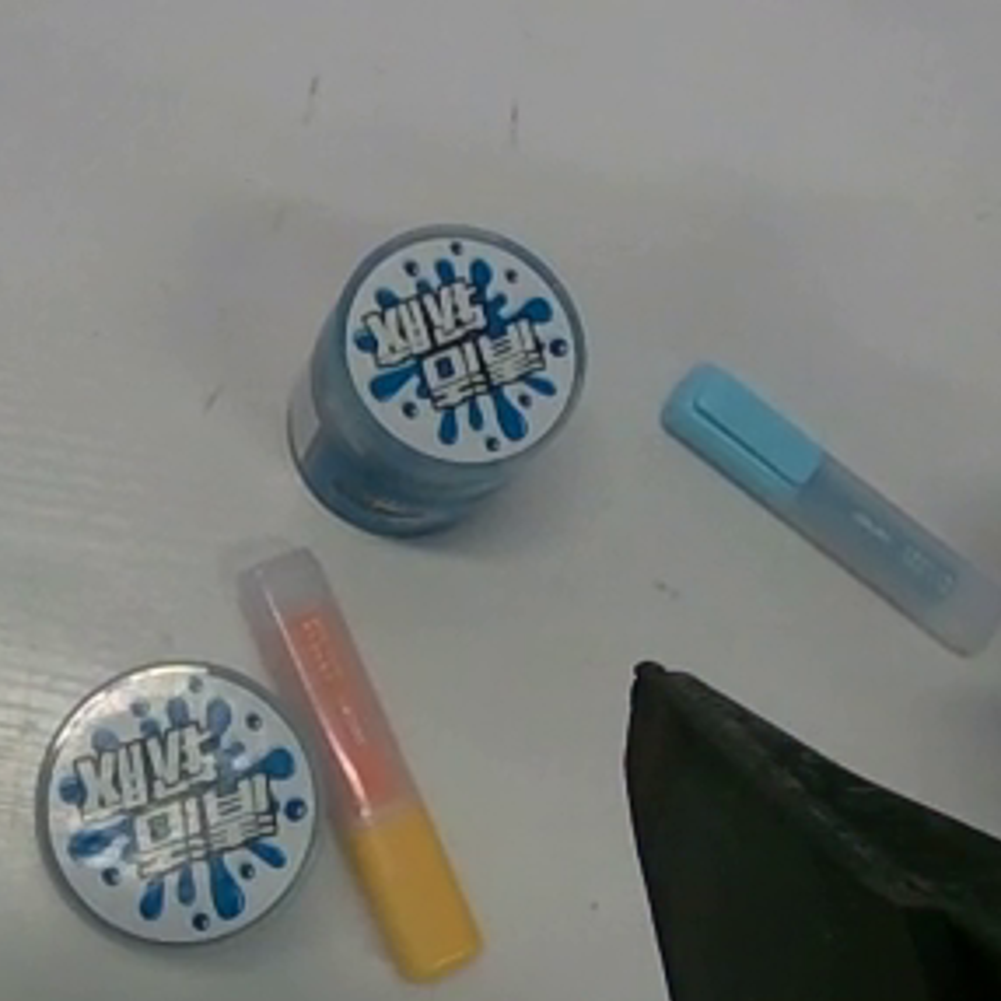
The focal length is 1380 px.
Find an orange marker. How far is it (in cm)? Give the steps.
Position in the image: (390, 838)
Edge pixels: (270, 560), (446, 972)
Size in pixels = sqrt((446 - 270)^2 + (972 - 560)^2) = 448 px
Actual size ≈ 11.7 cm
Distance from the camera = focal length * actual size / size in pixels = 1380 * 11.7 / 448 = 36.0 cm
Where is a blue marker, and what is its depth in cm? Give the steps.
Position in the image: (715, 414)
Edge pixels: (678, 385), (993, 629)
Size in pixels = sqrt((993 - 678)^2 + (629 - 385)^2) = 398 px
Actual size ≈ 12.1 cm
Distance from the camera = focal length * actual size / size in pixels = 1380 * 12.1 / 398 = 42.0 cm
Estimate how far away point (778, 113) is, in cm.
44.6
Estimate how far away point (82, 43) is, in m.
0.412
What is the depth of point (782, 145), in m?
0.444
